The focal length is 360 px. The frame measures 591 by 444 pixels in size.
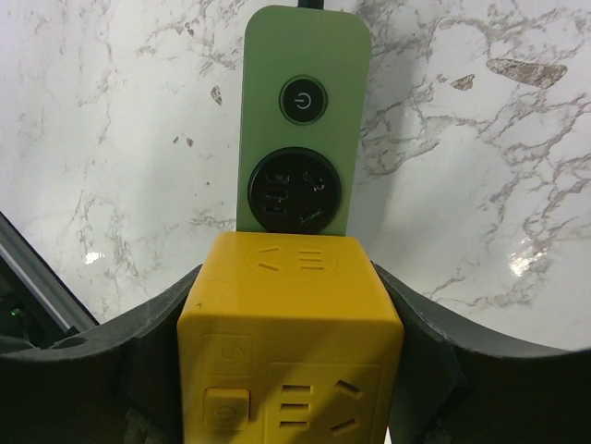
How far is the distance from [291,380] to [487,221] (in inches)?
4.35

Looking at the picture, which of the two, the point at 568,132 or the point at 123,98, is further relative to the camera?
the point at 123,98

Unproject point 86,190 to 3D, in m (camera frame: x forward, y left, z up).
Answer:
(0.273, 0.158, 0.025)

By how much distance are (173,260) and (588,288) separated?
0.733 feet

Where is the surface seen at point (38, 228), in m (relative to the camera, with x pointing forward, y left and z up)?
(0.314, 0.224, -0.005)

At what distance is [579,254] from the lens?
5.53 inches

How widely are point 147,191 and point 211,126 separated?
0.070 meters

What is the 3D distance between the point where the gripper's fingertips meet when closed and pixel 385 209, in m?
0.058

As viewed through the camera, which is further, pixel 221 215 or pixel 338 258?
pixel 221 215

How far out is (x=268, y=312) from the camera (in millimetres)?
91

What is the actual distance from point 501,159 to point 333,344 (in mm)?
109

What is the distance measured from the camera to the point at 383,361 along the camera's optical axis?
94 millimetres

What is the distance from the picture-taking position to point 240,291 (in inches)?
3.92

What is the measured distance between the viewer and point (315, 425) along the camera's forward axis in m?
0.097

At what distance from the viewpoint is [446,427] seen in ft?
0.236

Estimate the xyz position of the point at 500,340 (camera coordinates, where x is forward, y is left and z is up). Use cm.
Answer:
(7.2, -4.1, -2.4)

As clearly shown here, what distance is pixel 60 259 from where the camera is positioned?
0.307 m

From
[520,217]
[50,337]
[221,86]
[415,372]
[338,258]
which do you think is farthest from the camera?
[50,337]

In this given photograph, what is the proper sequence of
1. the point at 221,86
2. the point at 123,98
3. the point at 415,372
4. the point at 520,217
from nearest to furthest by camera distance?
the point at 415,372 → the point at 520,217 → the point at 221,86 → the point at 123,98

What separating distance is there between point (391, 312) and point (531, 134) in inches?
3.94

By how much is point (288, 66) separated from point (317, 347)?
0.314ft

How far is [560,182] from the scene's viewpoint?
0.139 metres

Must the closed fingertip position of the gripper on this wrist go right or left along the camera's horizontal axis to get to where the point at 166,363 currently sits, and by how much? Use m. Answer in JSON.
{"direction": "left", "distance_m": 0.031}

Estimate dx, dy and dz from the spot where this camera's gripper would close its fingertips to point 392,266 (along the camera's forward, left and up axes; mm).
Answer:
(27, -50, -1)

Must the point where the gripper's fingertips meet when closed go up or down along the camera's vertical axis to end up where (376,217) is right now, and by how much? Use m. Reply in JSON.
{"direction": "up", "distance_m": 0.023}

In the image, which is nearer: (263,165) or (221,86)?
(263,165)

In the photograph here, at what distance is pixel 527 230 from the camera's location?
147 millimetres
